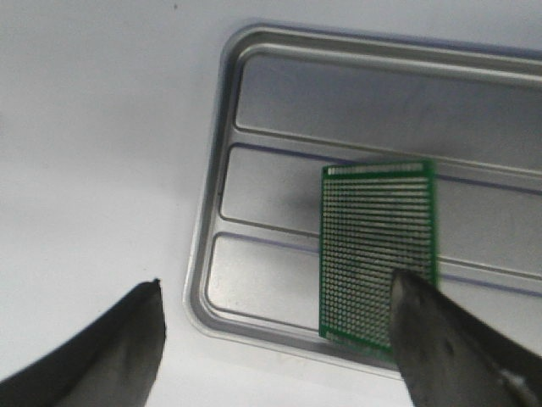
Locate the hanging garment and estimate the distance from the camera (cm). I don't see the hanging garment anywhere in the frame.
Locate the green perforated circuit board and estimate the distance from the camera (cm). <373, 246>, 18.3 cm
